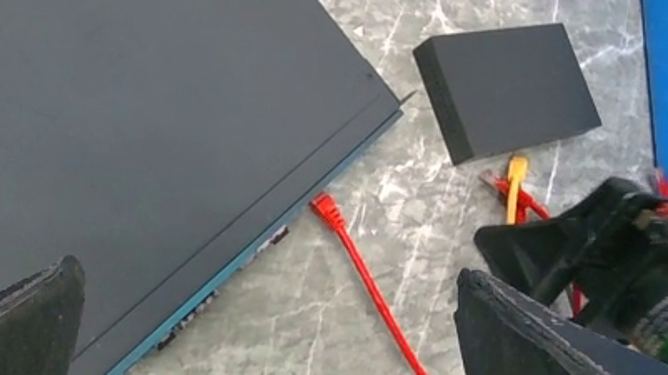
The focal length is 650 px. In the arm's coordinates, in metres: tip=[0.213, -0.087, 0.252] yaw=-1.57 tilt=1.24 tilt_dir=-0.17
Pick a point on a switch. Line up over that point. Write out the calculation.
Switch: pixel (15, 82)
Going straight down, the gripper lands at: (97, 351)
Gap right in the picture: about -0.057 m
Gap up in the picture: about 0.133 m
Picture right, in the arm's axes = (cos(yaw), sin(yaw)) = (cos(-1.57), sin(-1.57)) = (0.001, -1.000)
Picture up, in the arm's axes = (-sin(yaw), cos(yaw)) = (1.000, 0.001)
Move = gap right * picture right + gap up * picture up = -0.057 * (0.001, -1.000) + 0.133 * (1.000, 0.001) = (0.133, 0.057) m
Target = tip + move = (0.213, -0.087) + (0.133, 0.057) = (0.346, -0.030) m
Length of the move = sqrt(0.133^2 + 0.057^2) = 0.145 m
Already lined up (within 0.02 m)? 0.145 >= 0.02, so no
